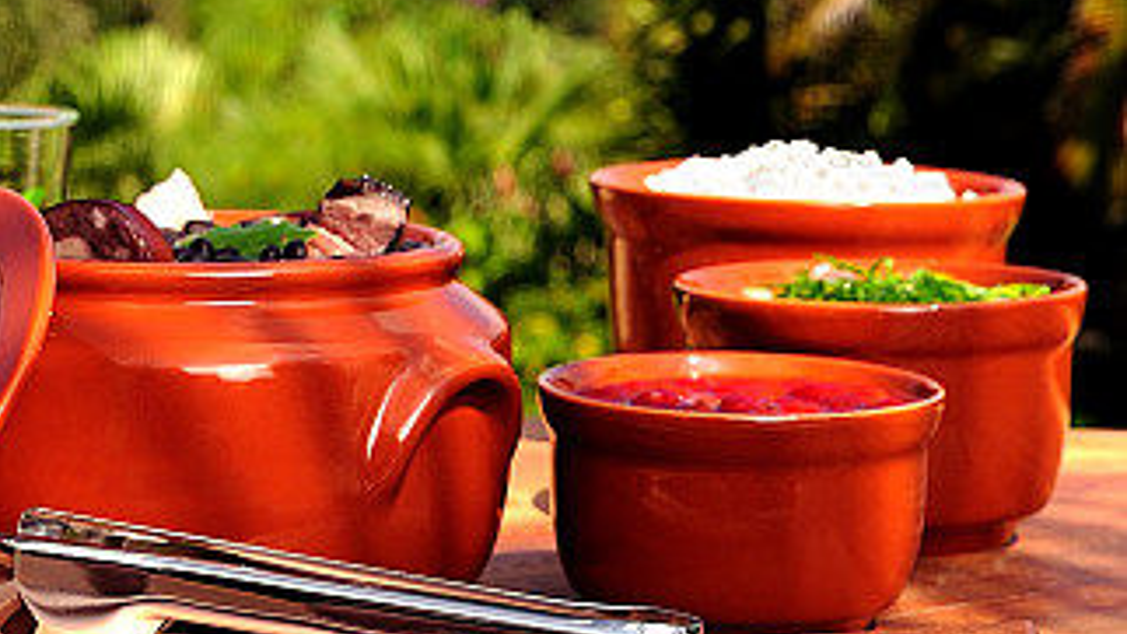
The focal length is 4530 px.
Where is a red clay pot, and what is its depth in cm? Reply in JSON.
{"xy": [264, 408], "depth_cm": 123.6}
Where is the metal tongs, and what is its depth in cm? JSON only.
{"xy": [264, 593], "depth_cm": 119.9}
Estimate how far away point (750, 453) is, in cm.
123.9
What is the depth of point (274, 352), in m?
1.233
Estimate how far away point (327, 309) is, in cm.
124.6
